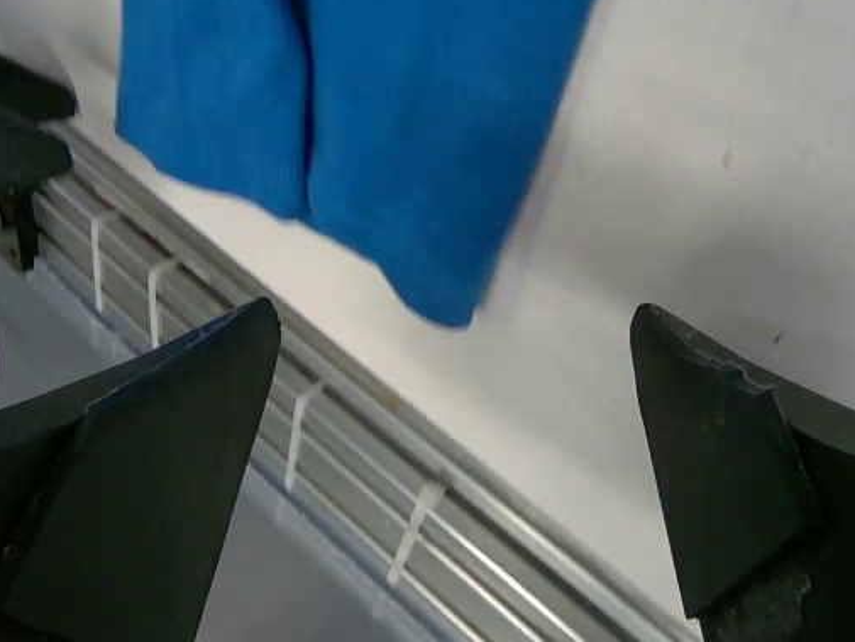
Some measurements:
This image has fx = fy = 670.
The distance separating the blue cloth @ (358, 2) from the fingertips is 8 centimeters.
